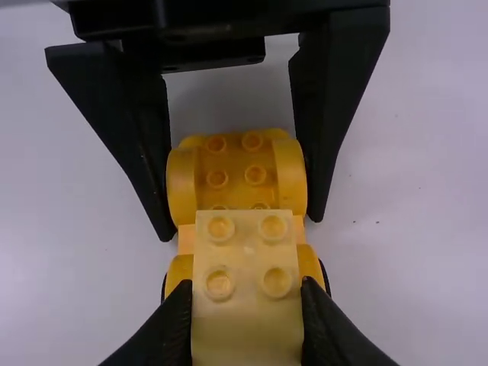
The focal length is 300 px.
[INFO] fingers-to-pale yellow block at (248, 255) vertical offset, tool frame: Up 1.3 centimetres
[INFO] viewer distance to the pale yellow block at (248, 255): 9.3 centimetres
